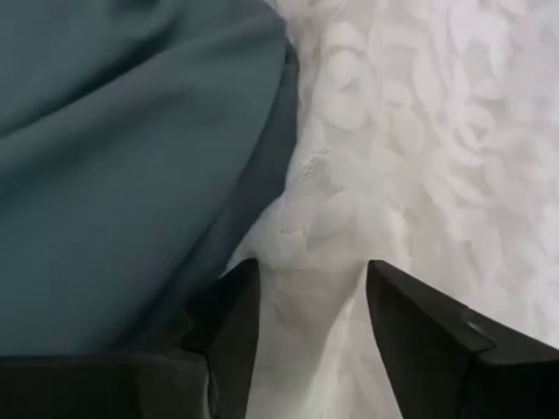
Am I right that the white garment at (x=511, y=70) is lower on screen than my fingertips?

no

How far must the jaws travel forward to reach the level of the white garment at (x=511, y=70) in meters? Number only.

0.087

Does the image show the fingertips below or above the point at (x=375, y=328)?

above

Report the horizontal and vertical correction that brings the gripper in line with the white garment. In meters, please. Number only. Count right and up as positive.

[0.096, 0.059]

